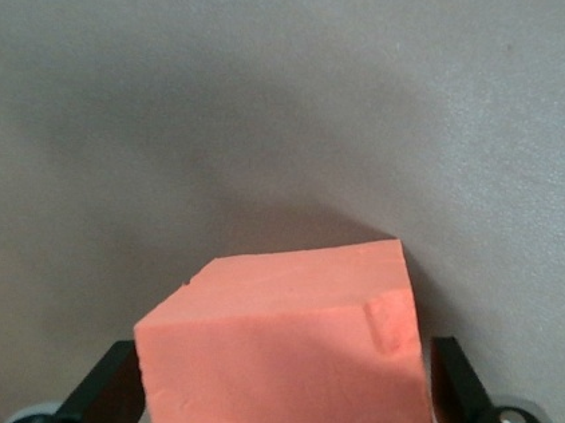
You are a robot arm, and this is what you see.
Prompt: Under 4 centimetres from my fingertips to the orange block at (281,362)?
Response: no

